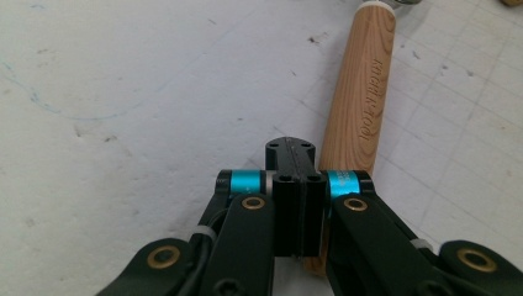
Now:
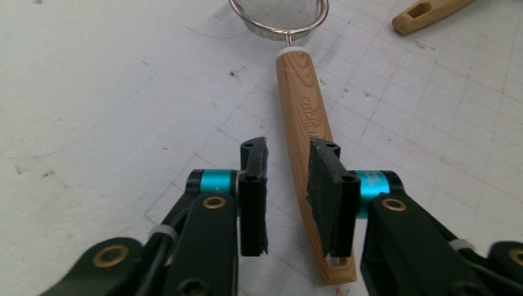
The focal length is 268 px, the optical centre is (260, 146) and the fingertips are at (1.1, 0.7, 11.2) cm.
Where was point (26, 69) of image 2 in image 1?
[83, 22]
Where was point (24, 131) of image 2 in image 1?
[82, 89]
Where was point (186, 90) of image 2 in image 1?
[261, 55]
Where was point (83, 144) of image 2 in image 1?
[147, 108]
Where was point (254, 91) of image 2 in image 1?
[339, 61]
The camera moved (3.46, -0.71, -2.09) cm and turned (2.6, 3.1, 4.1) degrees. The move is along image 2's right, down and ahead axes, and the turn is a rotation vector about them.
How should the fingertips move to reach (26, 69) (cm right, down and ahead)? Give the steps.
Same point in image 1: (83, 22)
Lens distortion: small
Corrected for the turn = (83, 22) rotated by (-2.6, -3.1, -4.1) degrees = (57, 46)
Parallax in x = 57 - 26 = 31 px
Pixels from centre = 57 - 260 = -203 px
Depth = (focal length * move right - pixels from centre * move ahead) / parallax = (268 * 3.46 - (-203) * (-2.09)) / 31 = (927.28 - 424.27) / 31 = 503.01 / 31 = 16.2 cm
Right of the camera ~ -14.3 cm
Down from the camera ~ -4.7 cm
From the fingertips = (right, down, depth) - fingertips = (-14.3, -4.7, 16.2) - (1.1, 0.7, 11.2) = (-15.4, -5.4, 5.0) cm
If I closed now, would that point be between the fingertips? no
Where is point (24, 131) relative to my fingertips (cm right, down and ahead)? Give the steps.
Same point in image 1: (82, 89)
Lens distortion: small
Corrected for the turn = (82, 89) rotated by (-2.6, -3.1, -4.1) degrees = (58, 113)
Parallax in x = 58 - 24 = 34 px
Pixels from centre = 58 - 260 = -202 px
Depth = (focal length * move right - pixels from centre * move ahead) / parallax = (268 * 3.46 - (-202) * (-2.09)) / 34 = (927.28 - 422.18) / 34 = 505.1 / 34 = 14.9 cm
Right of the camera ~ -13.3 cm
Down from the camera ~ -0.9 cm
From the fingertips = (right, down, depth) - fingertips = (-13.3, -0.9, 14.9) - (1.1, 0.7, 11.2) = (-14.4, -1.6, 3.7) cm
If I closed now, would that point be between the fingertips? no
